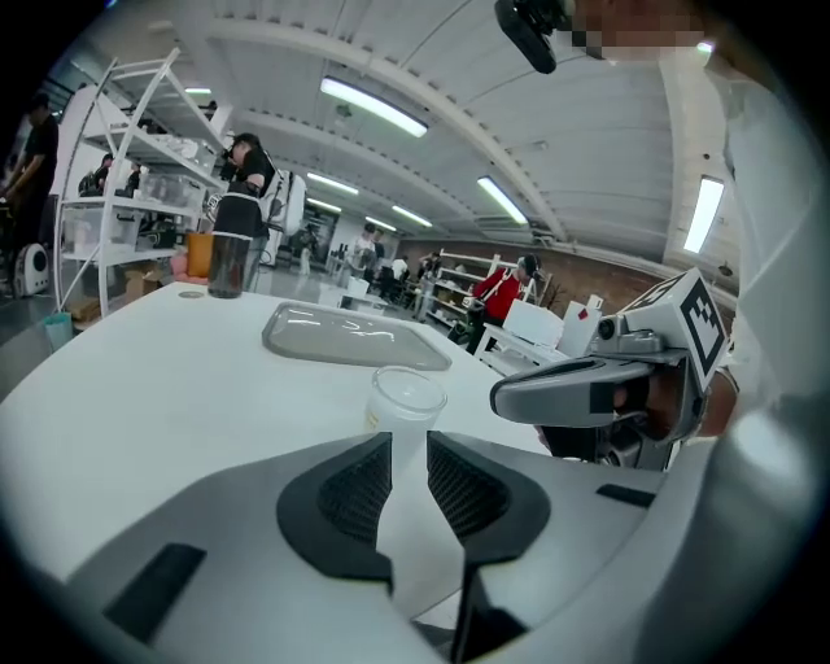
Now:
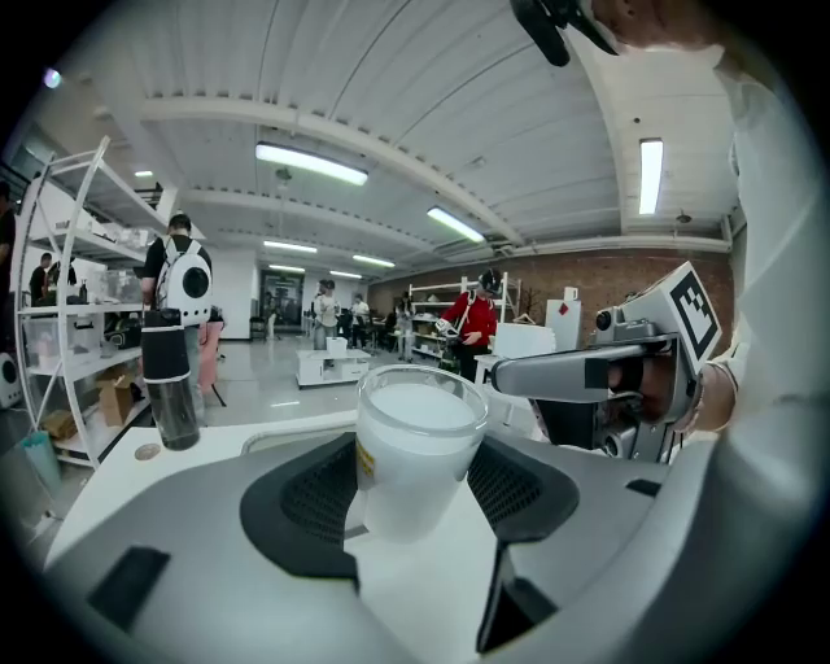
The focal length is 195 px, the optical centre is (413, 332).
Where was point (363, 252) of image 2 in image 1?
[403, 205]
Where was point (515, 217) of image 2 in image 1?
[563, 210]
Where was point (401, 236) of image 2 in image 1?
[445, 198]
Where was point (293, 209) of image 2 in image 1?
[344, 147]
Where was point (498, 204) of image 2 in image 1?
[550, 192]
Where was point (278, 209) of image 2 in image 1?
[329, 144]
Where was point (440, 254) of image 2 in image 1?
[479, 226]
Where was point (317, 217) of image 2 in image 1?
[366, 159]
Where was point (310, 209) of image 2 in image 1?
[361, 150]
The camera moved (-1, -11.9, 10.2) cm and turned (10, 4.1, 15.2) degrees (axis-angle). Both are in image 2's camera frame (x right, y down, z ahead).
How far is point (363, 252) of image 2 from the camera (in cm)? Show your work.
Match in image 1: (403, 205)
Lens distortion: too large to triangulate
Depth by eye ≈ 531.1 cm
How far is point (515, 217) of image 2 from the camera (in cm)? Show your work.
Match in image 1: (563, 210)
Lens distortion: too large to triangulate
Depth by eye ≈ 283.6 cm
